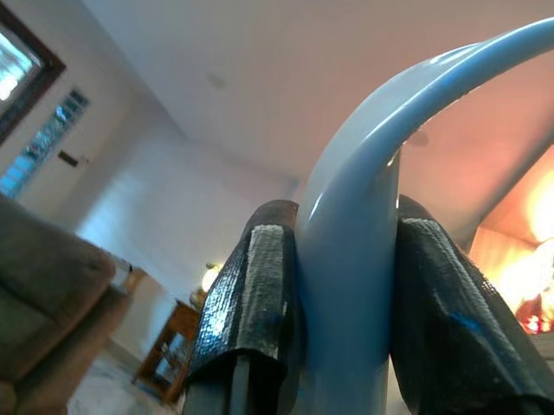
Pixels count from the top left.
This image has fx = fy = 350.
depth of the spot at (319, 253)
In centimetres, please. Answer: 7
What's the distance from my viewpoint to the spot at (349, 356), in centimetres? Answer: 7
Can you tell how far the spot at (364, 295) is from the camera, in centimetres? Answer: 7
